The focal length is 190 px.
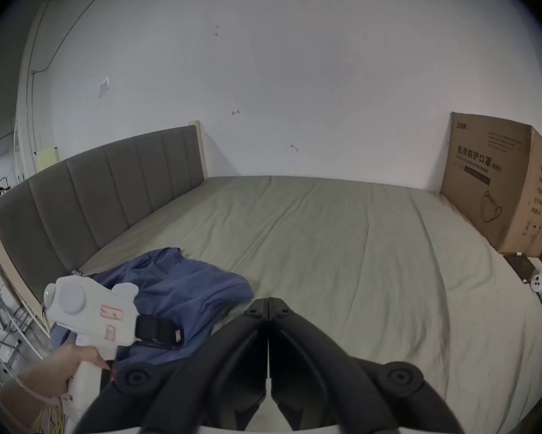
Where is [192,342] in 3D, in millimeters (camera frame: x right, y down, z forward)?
(-129, 207, 248)

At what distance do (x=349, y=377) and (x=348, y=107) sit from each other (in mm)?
1058

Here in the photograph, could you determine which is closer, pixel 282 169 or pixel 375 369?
pixel 375 369

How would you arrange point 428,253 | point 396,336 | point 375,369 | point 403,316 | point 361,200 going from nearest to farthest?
point 375,369 → point 396,336 → point 403,316 → point 428,253 → point 361,200

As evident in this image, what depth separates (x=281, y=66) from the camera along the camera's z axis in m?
0.79

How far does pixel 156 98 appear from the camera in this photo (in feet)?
3.32

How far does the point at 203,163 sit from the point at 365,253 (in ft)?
3.51

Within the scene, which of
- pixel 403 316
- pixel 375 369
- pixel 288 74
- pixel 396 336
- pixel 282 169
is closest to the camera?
pixel 375 369

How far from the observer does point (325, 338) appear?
6.6 cm

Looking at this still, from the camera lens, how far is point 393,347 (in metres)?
0.22

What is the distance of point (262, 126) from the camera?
98.5 cm

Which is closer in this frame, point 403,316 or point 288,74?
point 403,316

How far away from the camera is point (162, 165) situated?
2.597 feet

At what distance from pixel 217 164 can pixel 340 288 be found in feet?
3.48

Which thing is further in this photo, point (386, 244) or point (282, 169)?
point (282, 169)

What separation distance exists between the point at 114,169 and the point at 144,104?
91.6 centimetres

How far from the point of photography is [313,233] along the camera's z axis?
0.53 m

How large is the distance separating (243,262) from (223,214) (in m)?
0.28

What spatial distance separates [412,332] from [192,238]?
0.60m

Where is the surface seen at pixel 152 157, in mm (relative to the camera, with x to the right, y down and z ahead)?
(-535, -274, 724)

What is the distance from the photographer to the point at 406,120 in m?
0.75

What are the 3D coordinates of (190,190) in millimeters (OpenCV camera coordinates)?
(-465, -156, 1026)

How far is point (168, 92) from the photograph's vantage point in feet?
3.20
